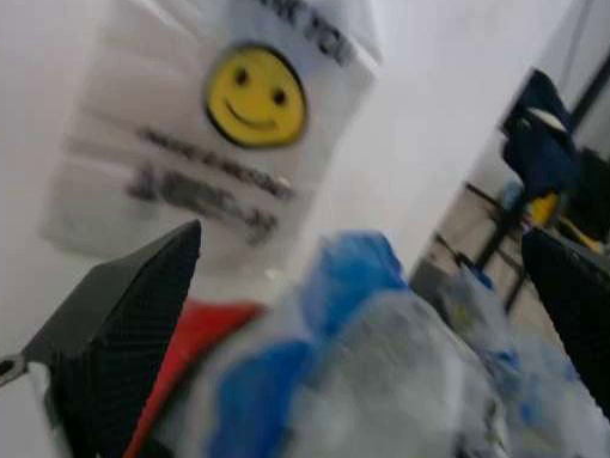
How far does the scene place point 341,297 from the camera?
19.7 centimetres

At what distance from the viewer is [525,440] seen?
0.904 meters

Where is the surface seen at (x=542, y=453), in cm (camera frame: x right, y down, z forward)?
(55.7, 39.5, 87.1)

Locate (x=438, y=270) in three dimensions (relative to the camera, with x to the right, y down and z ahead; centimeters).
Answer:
(54.2, 12.8, 154.4)

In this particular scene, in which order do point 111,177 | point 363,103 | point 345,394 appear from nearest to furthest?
1. point 345,394
2. point 111,177
3. point 363,103

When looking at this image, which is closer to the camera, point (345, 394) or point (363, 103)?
point (345, 394)

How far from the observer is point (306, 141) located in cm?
48.2

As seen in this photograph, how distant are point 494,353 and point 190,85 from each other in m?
1.099

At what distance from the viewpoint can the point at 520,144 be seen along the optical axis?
1045 mm

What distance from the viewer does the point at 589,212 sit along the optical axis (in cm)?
303.0

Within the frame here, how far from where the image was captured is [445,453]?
19.4cm

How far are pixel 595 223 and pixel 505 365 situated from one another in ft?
8.549

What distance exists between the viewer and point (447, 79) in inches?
22.76

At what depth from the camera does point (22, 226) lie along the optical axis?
1.226 ft

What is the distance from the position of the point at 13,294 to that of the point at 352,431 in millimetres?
383

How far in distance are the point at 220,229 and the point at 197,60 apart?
0.550ft

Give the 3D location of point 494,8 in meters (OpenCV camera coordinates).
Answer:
(0.279, -0.243, 0.553)

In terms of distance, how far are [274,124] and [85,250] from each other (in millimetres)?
223

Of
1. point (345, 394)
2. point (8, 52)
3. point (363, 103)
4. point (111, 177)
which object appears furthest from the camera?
point (363, 103)

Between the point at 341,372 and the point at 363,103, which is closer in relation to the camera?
the point at 341,372

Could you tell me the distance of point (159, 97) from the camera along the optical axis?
0.369 meters

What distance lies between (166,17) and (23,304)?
26.7cm
